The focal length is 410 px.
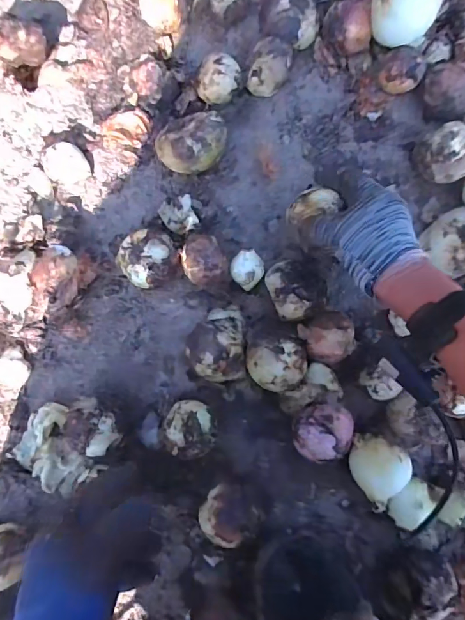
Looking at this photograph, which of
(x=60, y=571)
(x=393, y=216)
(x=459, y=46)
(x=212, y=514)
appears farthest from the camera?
(x=459, y=46)

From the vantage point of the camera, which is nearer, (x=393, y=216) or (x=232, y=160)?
(x=393, y=216)

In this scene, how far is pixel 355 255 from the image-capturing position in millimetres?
365

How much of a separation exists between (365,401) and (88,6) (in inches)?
22.37

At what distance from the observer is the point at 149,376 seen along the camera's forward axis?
0.459m

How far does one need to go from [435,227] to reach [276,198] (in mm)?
191

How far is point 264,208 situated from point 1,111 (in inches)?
12.50

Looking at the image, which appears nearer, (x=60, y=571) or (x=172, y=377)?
(x=60, y=571)

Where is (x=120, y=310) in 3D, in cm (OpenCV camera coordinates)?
(-12.6, 0.1, 45.8)

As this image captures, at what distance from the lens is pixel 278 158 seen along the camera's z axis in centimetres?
49.4

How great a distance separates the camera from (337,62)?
50.8 cm

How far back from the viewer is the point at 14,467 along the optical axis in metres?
0.415

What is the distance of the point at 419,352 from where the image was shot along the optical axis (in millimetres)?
343

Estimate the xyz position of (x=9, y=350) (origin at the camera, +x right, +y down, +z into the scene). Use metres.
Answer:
(-0.235, 0.043, 0.429)

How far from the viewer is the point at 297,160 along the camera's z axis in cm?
49.8

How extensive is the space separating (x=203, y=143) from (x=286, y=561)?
434mm

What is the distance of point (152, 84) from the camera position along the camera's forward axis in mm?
475

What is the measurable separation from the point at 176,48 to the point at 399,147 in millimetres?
302

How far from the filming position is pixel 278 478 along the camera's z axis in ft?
1.497

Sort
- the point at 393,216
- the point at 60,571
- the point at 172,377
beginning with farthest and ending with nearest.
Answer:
1. the point at 172,377
2. the point at 393,216
3. the point at 60,571

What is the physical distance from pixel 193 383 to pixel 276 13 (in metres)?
0.432

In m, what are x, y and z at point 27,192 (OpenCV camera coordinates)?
(-0.230, -0.131, 0.454)

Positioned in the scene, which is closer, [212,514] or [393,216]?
[393,216]
